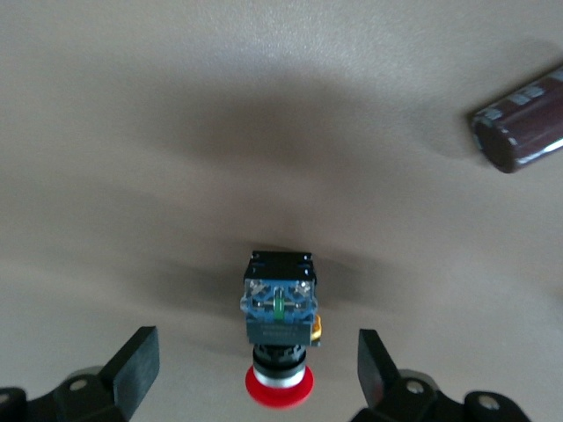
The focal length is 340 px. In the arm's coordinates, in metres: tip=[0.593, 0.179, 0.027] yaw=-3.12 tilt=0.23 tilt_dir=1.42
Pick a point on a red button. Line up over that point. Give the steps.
Red button: pixel (280, 338)
Where the gripper would land: (262, 329)
Error right in the picture ≈ 0.009 m
Error up in the picture ≈ -0.005 m
Picture right, in the arm's axes = (cos(yaw), sin(yaw)) = (cos(-3.12), sin(-3.12)) = (-1.000, -0.022)
Picture up, in the arm's axes = (-sin(yaw), cos(yaw)) = (0.022, -1.000)
Move = error right * picture right + error up * picture up = 0.009 * (-1.000, -0.022) + (-0.005) * (0.022, -1.000) = (-0.009, 0.005) m
New position = tip + move = (0.593, 0.179) + (-0.009, 0.005) = (0.584, 0.184) m
Distance to move = sqrt((-0.009)^2 + 0.005^2) = 0.010 m
Already lined up (within 0.02 m)? 0.010 < 0.02, so yes
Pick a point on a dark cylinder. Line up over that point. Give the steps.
Dark cylinder: pixel (519, 127)
Where the gripper would land: (262, 329)
Error right in the picture ≈ 0.104 m
Error up in the picture ≈ 0.097 m
Picture right, in the arm's axes = (cos(yaw), sin(yaw)) = (cos(-3.12), sin(-3.12)) = (-1.000, -0.022)
Picture up, in the arm's axes = (-sin(yaw), cos(yaw)) = (0.022, -1.000)
Move = error right * picture right + error up * picture up = 0.104 * (-1.000, -0.022) + 0.097 * (0.022, -1.000) = (-0.102, -0.099) m
New position = tip + move = (0.593, 0.179) + (-0.102, -0.099) = (0.491, 0.080) m
Distance to move = sqrt((-0.102)^2 + (-0.099)^2) = 0.142 m
Already lined up (within 0.02 m)? 0.142 >= 0.02, so no
